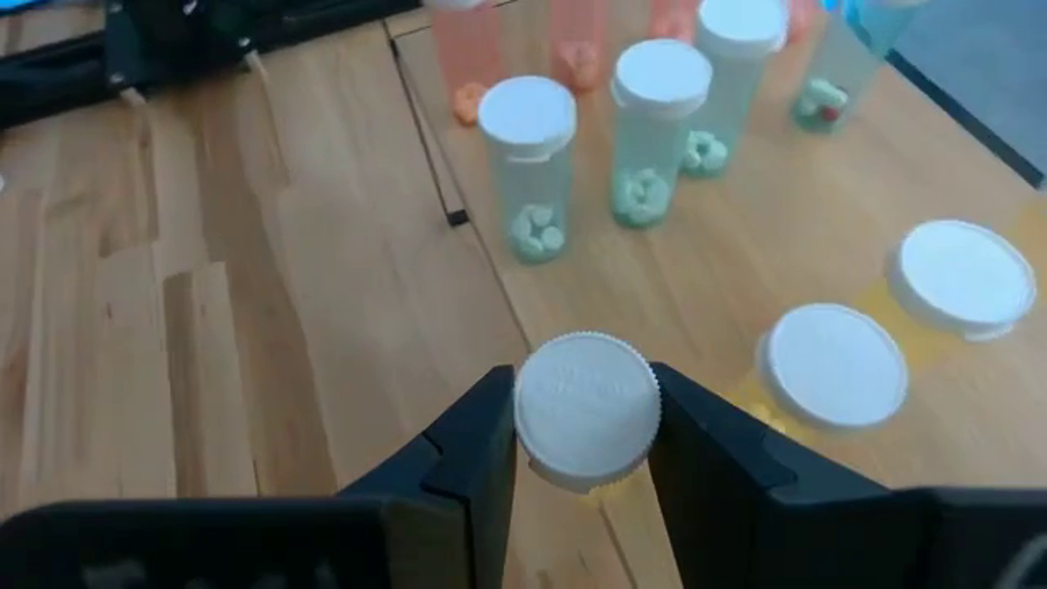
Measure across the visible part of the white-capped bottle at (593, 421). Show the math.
True size ≈ 2.5 cm
Edges: (558, 338), (617, 478)
Size in the image = √((617 - 558)² + (478 - 338)²) = 152 px
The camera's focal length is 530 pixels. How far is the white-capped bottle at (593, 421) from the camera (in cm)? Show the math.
Depth = focal length × true size / size in the image = 530 × 2.5 / 152 = 8.7 cm
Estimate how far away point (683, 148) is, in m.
0.164
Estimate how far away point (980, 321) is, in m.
0.106
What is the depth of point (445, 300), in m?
0.354
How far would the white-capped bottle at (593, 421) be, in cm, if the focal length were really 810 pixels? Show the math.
Depth = focal length × true size / size in the image = 810 × 2.5 / 152 = 13.3 cm
